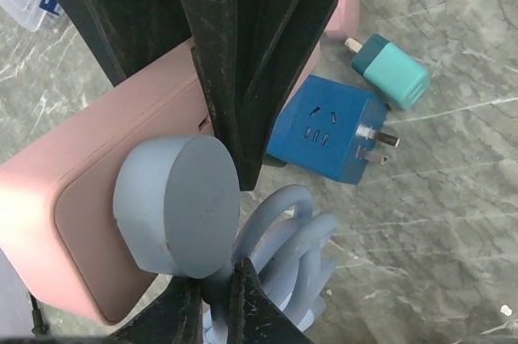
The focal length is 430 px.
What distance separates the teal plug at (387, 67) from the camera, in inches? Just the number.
10.9
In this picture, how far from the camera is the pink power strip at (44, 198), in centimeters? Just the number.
9.2
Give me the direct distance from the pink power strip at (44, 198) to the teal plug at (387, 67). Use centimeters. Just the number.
24.8
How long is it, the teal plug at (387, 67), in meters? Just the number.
0.052
